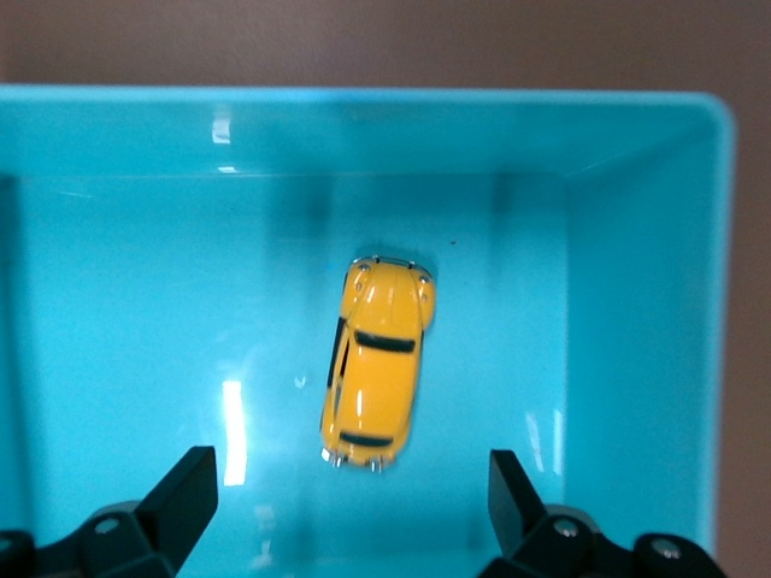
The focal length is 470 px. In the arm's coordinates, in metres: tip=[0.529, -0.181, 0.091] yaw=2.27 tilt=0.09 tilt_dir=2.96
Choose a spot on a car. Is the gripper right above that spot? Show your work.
Car: pixel (377, 360)
Where the gripper would land: (356, 403)
Error right in the image ≈ 0.011 m
Error up in the image ≈ 0.021 m
Image right, in the arm's axes = (cos(yaw), sin(yaw)) = (cos(2.27), sin(2.27)) = (-0.644, 0.765)
Image up, in the arm's axes = (-sin(yaw), cos(yaw)) = (-0.765, -0.644)
Move = error right × image right + error up × image up = 0.011 × (-0.644, 0.765) + 0.021 × (-0.765, -0.644) = (-0.023, -0.005) m
New position = tip + move = (0.529, -0.181) + (-0.023, -0.005) = (0.506, -0.186) m
Distance to move = √((-0.023)² + (-0.005)²) = 0.024 m
Lined up (within 0.02 m)? 0.024 ≥ 0.02, so no
